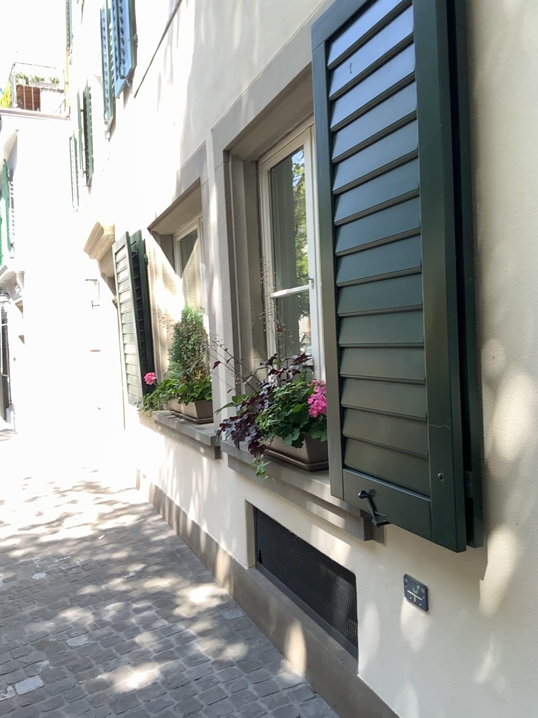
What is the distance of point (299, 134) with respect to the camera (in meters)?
2.65

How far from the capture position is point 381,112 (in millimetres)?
1615

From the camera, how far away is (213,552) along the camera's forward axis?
3.71 meters

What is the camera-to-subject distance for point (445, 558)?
5.39 ft

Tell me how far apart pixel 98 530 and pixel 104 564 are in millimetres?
808

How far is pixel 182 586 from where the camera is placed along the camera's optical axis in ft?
11.5

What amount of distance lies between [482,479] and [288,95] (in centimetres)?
177

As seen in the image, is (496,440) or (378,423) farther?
(378,423)

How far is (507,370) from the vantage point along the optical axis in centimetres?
138

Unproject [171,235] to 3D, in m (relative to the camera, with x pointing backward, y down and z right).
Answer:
(-4.76, -0.96, -0.79)

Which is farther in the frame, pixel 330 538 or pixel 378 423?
pixel 330 538

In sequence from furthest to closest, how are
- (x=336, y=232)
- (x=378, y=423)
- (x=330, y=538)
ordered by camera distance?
(x=330, y=538) > (x=336, y=232) > (x=378, y=423)

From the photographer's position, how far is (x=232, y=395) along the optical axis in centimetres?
287

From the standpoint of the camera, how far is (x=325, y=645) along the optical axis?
2.33 metres

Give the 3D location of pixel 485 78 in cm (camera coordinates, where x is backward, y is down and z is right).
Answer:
(-141, -65, 50)

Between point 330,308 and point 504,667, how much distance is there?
1.07 meters

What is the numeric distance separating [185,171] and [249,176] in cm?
72

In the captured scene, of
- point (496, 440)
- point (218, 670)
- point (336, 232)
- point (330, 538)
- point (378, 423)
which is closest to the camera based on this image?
point (496, 440)

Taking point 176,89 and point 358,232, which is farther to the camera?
point 176,89

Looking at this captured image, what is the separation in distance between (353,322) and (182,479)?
284 centimetres

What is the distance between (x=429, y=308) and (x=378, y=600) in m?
1.04

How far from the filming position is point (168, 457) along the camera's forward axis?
4.83m

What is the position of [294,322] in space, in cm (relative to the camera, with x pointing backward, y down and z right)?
(-306, -18, 12)
